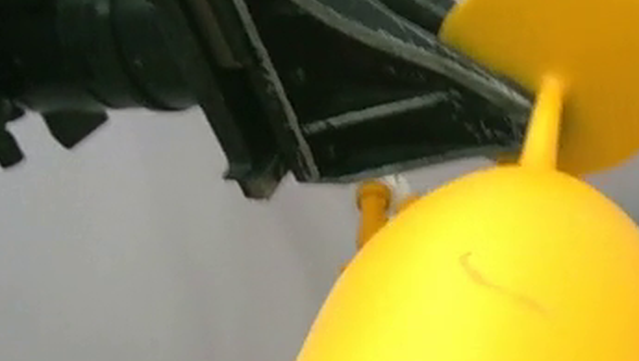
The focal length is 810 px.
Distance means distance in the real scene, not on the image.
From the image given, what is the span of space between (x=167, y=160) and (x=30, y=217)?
123mm

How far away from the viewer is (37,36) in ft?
0.96

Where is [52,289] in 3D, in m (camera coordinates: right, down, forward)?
(-0.232, 0.096, 0.696)

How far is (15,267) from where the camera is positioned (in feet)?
2.23

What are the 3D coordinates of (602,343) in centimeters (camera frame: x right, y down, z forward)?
(4.8, 2.8, 13.3)

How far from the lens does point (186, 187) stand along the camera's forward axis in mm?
719

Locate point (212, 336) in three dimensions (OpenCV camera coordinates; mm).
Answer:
(-104, 151, 769)

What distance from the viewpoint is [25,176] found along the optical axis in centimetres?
66.2

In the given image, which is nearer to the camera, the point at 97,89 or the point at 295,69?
the point at 295,69

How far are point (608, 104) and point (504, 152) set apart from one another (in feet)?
0.11

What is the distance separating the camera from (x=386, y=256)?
0.528 ft

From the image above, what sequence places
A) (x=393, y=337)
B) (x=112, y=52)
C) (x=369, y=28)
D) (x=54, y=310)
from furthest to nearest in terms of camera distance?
1. (x=54, y=310)
2. (x=112, y=52)
3. (x=369, y=28)
4. (x=393, y=337)

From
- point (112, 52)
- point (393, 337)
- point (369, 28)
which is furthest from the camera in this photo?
point (112, 52)

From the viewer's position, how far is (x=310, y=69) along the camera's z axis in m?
0.25

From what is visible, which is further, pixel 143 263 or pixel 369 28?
pixel 143 263

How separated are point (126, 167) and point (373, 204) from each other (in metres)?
0.22

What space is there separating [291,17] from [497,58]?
62mm

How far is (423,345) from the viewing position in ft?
0.43

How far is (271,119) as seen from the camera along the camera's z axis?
10.41 inches

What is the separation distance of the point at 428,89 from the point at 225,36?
0.06m

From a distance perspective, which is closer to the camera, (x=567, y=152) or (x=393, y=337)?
(x=393, y=337)

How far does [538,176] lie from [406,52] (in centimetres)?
7.3

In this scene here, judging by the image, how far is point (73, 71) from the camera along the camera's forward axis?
292mm
